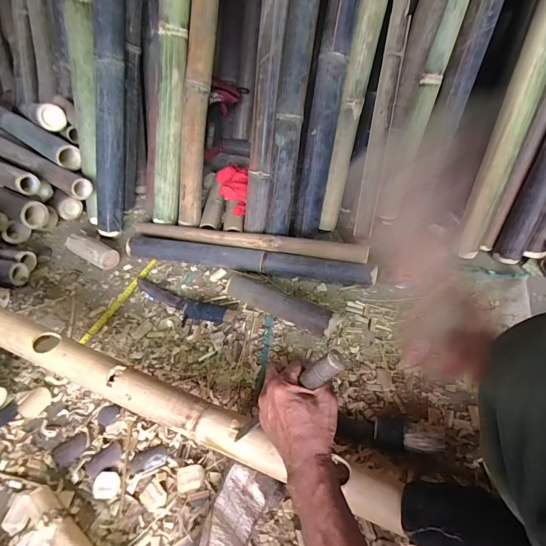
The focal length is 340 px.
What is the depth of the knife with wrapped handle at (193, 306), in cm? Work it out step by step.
Opposite edges: (138, 287), (234, 320)
Real span ~ 24.2 cm
Span in pixels = sqrt((234 - 138)**2 + (320 - 287)**2) = 102 px
Depth = focal length * real span / span in pixels = 340 * 24.2 / 102 = 80.7 cm
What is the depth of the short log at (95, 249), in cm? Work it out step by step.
Opposite edges: (68, 237), (117, 265)
Real span ~ 15.6 cm
Span in pixels = sqrt((117 - 68)**2 + (265 - 237)**2) = 56 px
Depth = focal length * real span / span in pixels = 340 * 15.6 / 56 = 94.7 cm
